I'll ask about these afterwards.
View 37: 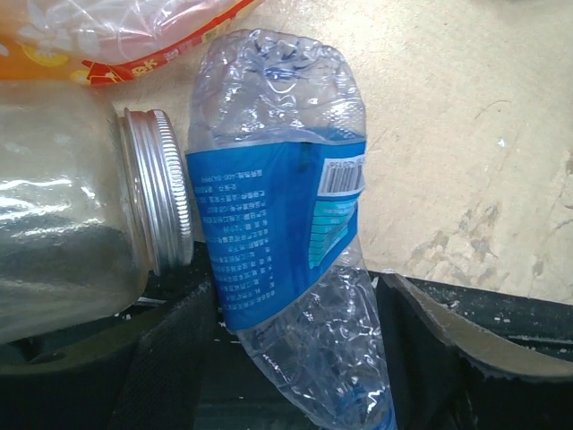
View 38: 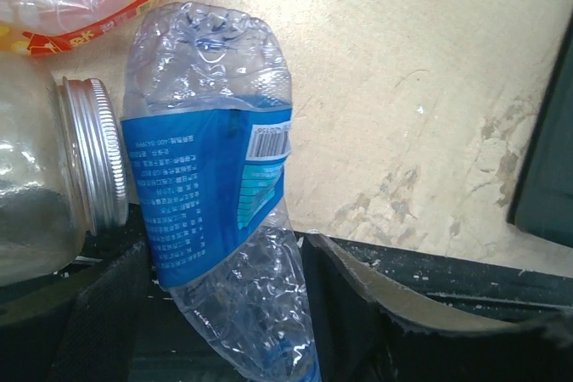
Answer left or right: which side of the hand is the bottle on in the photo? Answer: left
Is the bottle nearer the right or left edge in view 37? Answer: left
